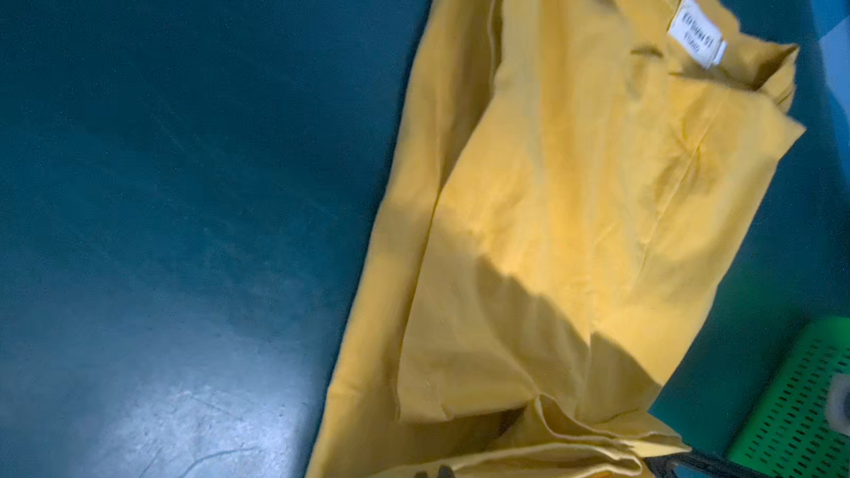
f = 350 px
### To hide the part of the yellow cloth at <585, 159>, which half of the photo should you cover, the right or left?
right

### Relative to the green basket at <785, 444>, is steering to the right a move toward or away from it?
toward

